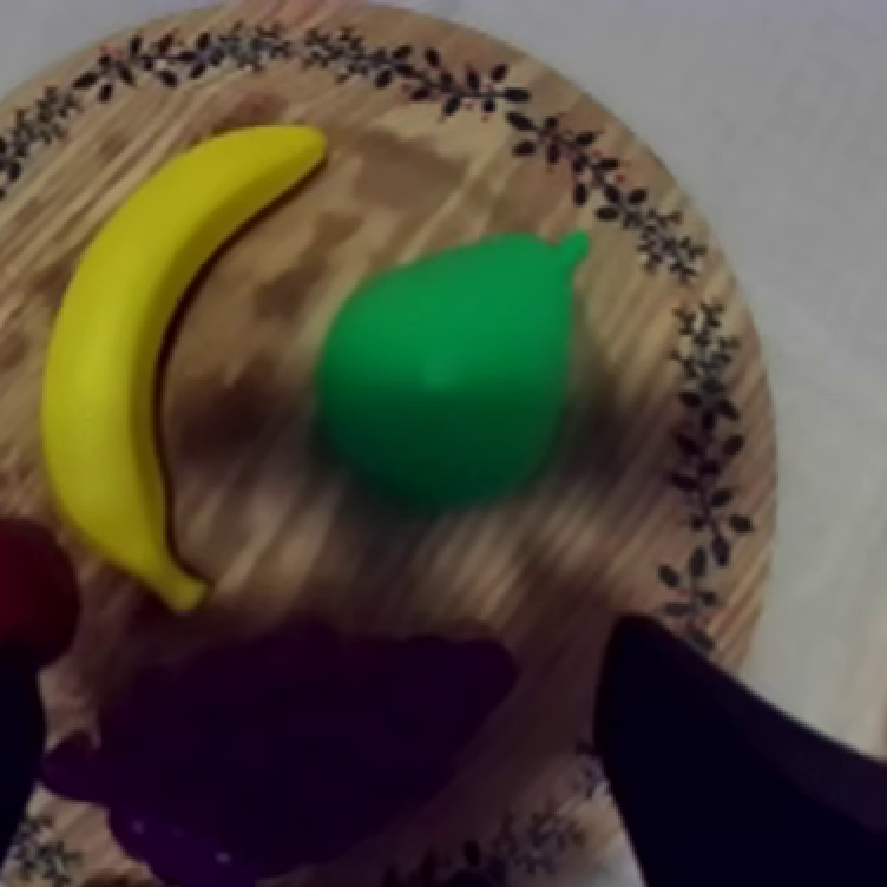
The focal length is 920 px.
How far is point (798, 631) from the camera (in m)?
0.251
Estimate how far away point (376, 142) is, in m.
0.281
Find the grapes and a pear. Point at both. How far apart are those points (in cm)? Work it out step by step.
Grapes: pixel (270, 732), depth ≈ 21.9 cm
Pear: pixel (447, 366), depth ≈ 22.3 cm
Difference in the image plane ≈ 10.0 cm
Depth difference = 22.3 − 21.9 = 0.4 cm
Distance = √(difference in the image plane² + depth difference²) = √(10.0² + 0.4²) = 10.0 cm
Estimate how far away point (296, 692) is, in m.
0.218
